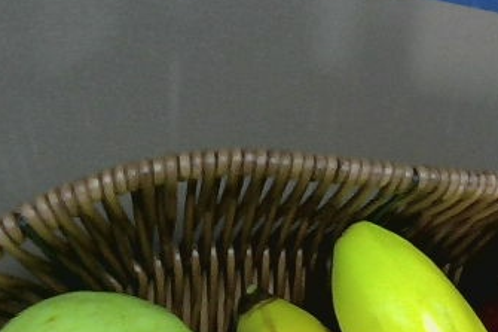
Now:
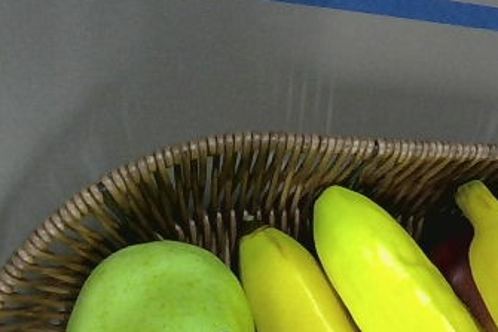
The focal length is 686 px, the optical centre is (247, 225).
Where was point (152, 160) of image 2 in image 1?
[96, 183]
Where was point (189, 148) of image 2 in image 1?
[151, 168]
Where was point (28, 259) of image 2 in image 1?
out of view
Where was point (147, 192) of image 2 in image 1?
[92, 225]
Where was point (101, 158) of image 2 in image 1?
[37, 170]
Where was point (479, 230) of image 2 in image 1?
out of view
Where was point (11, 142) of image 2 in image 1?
out of view
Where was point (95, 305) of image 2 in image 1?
out of view
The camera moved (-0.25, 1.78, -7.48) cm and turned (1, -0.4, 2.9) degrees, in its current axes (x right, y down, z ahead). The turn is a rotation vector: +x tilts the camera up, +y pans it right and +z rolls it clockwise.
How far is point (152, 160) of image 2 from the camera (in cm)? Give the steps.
Same point in image 1: (96, 183)
Lens distortion: small
Without the rotation = (96, 183) rotated by (-1, 0.4, -2.9) degrees = (100, 203)
Parallax in x = 100 - 152 = -52 px
Pixels from centre = 100 - 247 = -147 px
Depth = (focal length · move right - pixels from centre · move ahead) / parallax = (686 · (-0.25) - (-147) · (-7.48)) / (-52) = (-171.5 - 1099.56) / (-52) = -1271.06 / (-52) = 24.4 cm
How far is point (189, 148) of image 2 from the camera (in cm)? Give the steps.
Same point in image 1: (151, 168)
Lens distortion: small
Without the rotation = (151, 168) rotated by (-1, 0.4, -2.9) degrees = (154, 185)
Parallax in y = 185 - 148 = 37 px
Pixels from centre = 185 - 225 = -40 px
Depth = (focal length · move down - pixels from centre · move ahead) / parallax = (686 · 1.78 - (-40) · (-7.48)) / 37 = (1221.08 - 299.2) / 37 = 921.88 / 37 = 24.9 cm
